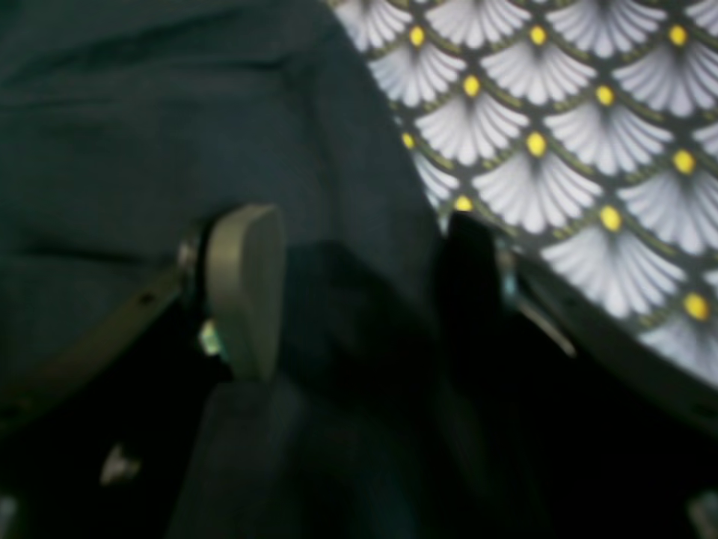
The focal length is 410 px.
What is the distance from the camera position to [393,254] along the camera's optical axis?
4.28 inches

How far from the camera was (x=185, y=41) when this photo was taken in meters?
0.14

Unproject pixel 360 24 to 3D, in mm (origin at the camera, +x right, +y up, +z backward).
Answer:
(1, 87, -146)

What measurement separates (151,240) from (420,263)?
8.1cm

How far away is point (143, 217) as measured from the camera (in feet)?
0.41

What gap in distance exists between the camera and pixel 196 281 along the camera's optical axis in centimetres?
8.0

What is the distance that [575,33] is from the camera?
0.434 feet

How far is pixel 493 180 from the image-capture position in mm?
126

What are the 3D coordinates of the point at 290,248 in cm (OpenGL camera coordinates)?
(-1.9, 0.6, -11.5)

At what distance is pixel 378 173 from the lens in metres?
0.12

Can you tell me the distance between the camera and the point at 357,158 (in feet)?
0.39

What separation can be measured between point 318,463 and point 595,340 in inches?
2.75

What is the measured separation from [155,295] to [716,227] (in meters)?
0.14

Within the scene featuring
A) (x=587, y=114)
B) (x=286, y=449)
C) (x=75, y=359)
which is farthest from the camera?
(x=587, y=114)

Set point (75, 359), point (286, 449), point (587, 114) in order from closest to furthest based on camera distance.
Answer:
point (75, 359) < point (286, 449) < point (587, 114)

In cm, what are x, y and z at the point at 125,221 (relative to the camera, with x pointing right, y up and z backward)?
(-7.2, 1.5, -12.7)

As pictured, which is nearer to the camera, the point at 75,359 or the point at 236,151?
the point at 75,359

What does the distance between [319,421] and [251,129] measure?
88 mm

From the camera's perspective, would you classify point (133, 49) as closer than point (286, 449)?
No

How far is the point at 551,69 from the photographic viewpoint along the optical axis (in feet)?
0.43

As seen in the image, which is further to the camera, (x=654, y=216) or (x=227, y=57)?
(x=227, y=57)

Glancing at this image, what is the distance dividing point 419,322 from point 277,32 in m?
0.11

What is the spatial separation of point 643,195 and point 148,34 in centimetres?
16.6
